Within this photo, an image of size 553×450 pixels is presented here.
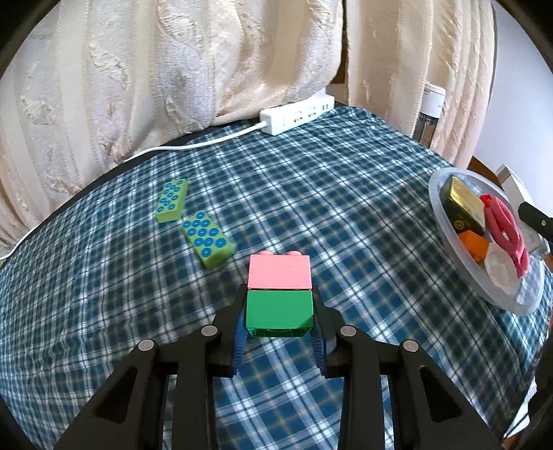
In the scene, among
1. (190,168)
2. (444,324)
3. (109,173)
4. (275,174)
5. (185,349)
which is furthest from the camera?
(109,173)

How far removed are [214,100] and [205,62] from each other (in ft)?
0.26

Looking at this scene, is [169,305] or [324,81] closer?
[169,305]

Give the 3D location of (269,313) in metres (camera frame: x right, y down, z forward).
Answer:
(-0.004, 0.036, 0.093)

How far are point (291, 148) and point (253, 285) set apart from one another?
10.23 inches

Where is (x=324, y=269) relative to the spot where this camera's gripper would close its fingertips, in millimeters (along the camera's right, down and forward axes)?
(40, -5, 46)

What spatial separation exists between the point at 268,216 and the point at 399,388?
19.1 cm

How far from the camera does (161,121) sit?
0.31 metres

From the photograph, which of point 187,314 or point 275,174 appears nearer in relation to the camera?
point 187,314

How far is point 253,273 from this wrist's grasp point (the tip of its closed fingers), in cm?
3.2

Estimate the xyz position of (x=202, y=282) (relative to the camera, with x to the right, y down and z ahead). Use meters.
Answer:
(-0.065, 0.042, 0.175)

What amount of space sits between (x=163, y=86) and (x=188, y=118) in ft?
0.28

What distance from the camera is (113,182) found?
1.007ft

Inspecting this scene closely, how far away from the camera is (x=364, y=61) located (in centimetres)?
38.1

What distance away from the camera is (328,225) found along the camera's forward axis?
0.21 metres

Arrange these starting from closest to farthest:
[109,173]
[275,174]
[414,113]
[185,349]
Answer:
[185,349]
[275,174]
[109,173]
[414,113]

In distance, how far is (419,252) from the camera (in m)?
0.18

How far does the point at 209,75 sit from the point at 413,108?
483 millimetres

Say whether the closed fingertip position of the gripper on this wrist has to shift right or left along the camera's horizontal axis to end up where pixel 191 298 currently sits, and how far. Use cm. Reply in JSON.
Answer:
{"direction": "left", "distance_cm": 7.3}

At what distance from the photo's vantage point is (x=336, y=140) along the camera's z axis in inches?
12.68

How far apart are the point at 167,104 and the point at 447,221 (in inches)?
16.76

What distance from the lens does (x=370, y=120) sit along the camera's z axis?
388mm

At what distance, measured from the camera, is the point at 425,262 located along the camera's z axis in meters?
0.17

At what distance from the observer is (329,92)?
47.2 centimetres

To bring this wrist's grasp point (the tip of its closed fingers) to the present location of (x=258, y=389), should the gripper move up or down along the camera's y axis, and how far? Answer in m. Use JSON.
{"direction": "down", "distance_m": 0.072}

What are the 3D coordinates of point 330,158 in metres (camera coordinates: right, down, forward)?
(0.077, -0.110, 0.286)

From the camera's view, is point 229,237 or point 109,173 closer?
point 229,237
